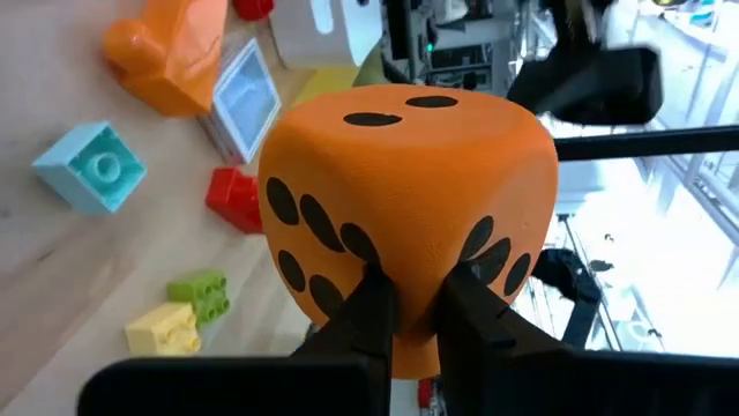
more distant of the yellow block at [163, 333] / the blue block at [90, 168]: yellow block
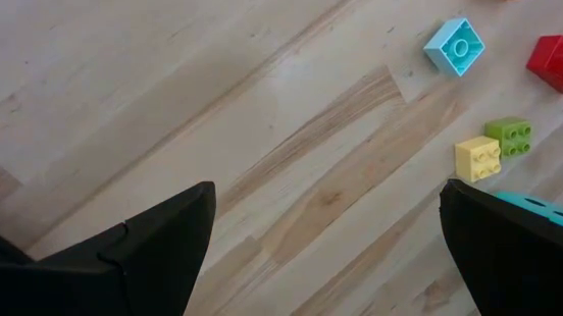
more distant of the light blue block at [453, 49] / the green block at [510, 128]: green block
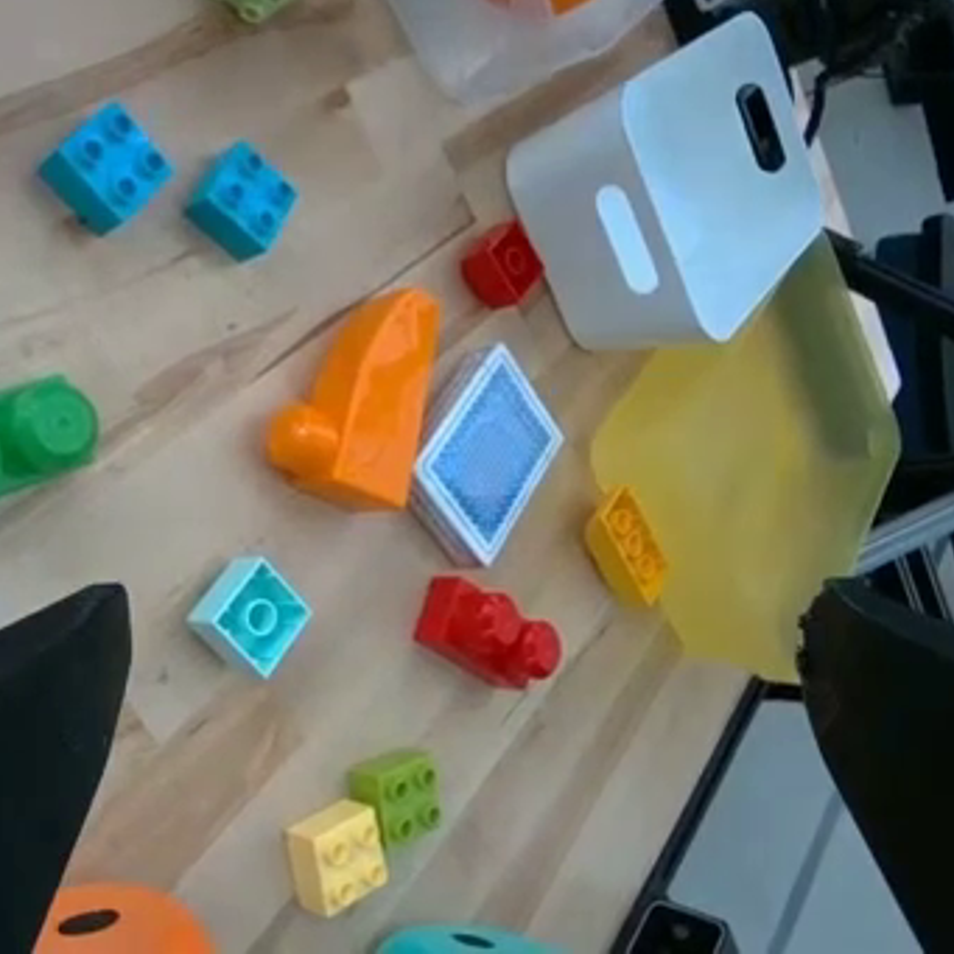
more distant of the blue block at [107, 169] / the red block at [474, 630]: red block
